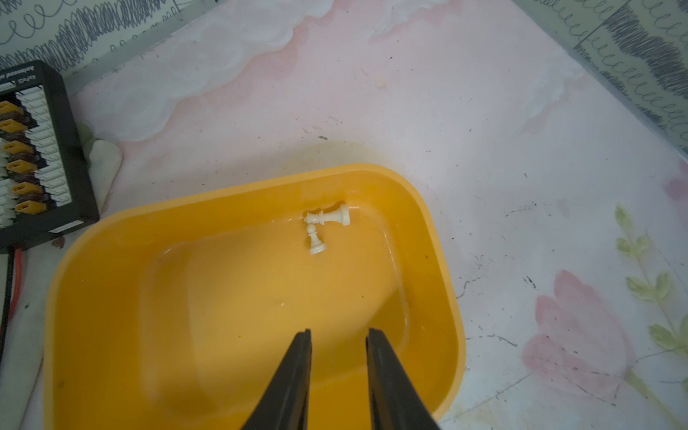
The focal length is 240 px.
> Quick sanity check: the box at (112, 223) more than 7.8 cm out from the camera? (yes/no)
yes
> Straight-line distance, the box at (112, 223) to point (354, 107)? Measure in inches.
Best guess: 8.7 in.
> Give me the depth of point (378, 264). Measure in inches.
8.7 in from the camera.
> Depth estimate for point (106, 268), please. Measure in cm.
I'd say 17.0 cm.
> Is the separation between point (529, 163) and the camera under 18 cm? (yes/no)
no
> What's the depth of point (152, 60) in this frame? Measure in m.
Approximately 0.250 m.
